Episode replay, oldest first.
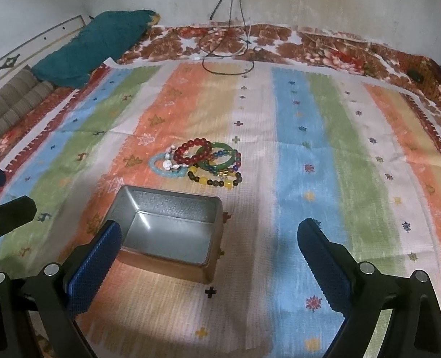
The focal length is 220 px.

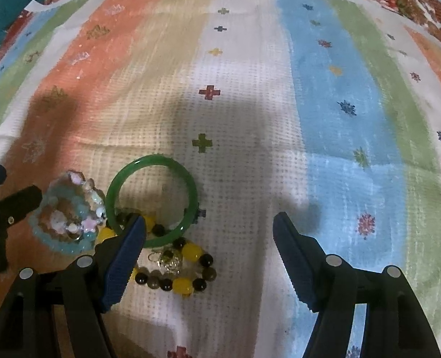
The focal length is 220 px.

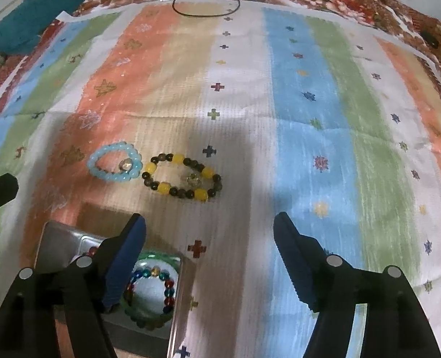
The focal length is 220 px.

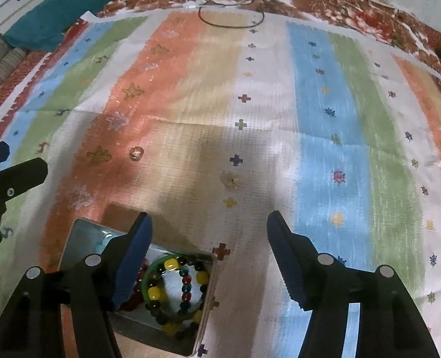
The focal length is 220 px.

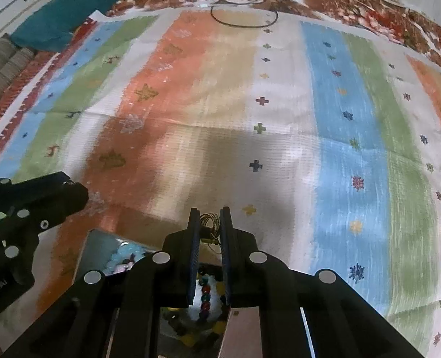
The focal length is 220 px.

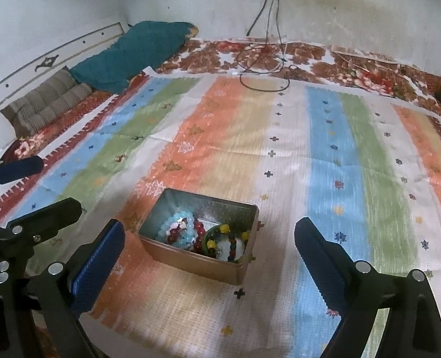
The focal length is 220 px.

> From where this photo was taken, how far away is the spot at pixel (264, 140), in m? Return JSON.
{"value_m": 0.485}
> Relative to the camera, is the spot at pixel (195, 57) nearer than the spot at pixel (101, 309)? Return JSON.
{"value": false}
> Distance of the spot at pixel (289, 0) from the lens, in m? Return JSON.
{"value_m": 0.740}
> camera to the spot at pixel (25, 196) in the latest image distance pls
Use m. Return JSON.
{"value_m": 0.386}
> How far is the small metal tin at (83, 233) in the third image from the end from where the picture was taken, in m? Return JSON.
{"value_m": 0.189}
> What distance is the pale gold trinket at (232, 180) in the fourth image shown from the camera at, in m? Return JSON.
{"value_m": 0.269}
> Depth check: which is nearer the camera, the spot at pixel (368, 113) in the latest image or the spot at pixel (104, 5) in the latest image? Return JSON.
{"value": "spot at pixel (368, 113) in the latest image"}
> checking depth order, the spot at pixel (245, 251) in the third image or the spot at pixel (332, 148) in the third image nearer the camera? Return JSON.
{"value": "spot at pixel (245, 251) in the third image"}
